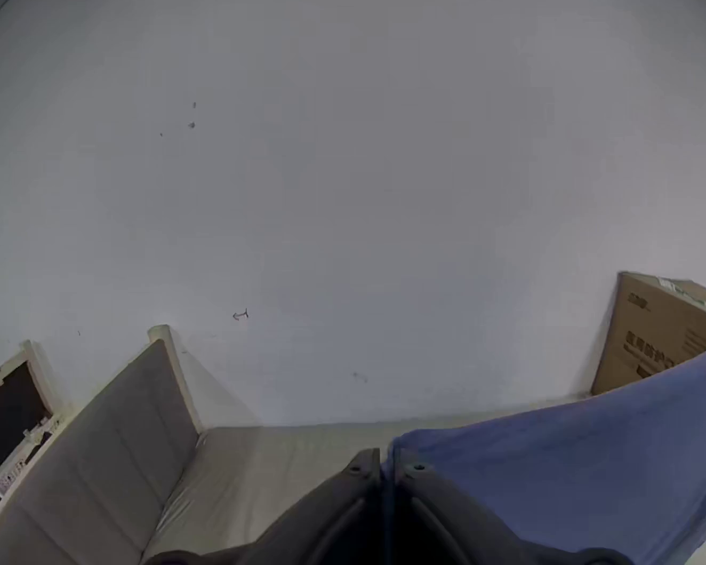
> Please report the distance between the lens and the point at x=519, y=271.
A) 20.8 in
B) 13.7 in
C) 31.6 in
C)
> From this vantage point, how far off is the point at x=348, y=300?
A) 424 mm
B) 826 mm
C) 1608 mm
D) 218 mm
B)
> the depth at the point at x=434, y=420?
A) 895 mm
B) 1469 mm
A)
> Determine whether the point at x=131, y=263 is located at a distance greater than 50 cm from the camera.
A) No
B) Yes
B)
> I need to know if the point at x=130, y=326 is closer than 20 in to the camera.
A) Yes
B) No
B)
